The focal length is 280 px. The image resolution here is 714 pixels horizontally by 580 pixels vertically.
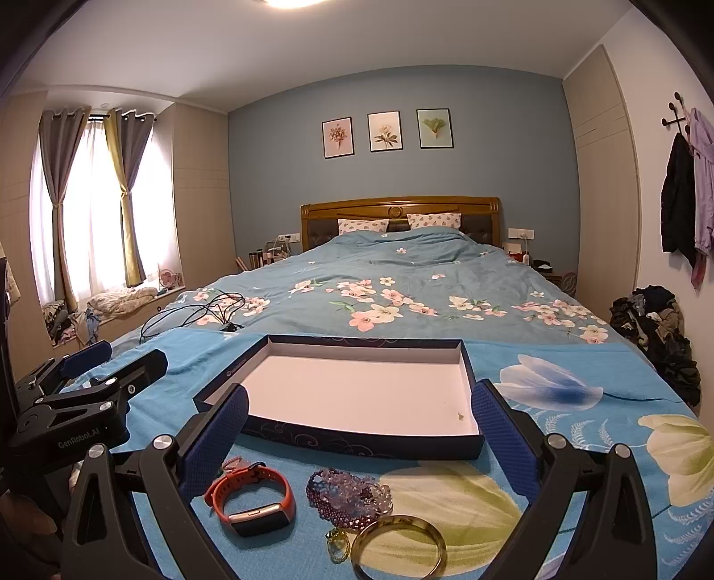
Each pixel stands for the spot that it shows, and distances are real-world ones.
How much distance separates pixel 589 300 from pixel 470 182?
4.878 feet

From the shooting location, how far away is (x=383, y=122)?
2052mm

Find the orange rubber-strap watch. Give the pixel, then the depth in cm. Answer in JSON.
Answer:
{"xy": [252, 497], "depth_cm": 17.5}

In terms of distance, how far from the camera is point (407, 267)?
1.401 meters

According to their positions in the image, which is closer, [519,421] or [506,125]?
[519,421]

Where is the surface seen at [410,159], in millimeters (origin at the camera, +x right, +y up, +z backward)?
(453, 1309, -2117)

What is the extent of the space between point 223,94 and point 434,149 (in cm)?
216.5

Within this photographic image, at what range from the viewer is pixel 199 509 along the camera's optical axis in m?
0.152

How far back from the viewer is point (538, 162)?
5.841ft

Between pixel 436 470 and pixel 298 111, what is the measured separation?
2.994 m

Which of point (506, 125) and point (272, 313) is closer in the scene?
point (272, 313)

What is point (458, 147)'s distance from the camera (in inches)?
77.13

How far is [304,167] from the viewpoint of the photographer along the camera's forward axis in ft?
7.834

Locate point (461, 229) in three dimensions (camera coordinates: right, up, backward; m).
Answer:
(0.836, 0.646, -2.051)

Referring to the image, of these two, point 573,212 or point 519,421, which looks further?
point 573,212

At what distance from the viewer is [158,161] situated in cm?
185.9

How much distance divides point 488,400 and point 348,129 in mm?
2676

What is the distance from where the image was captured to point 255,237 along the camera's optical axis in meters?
2.778
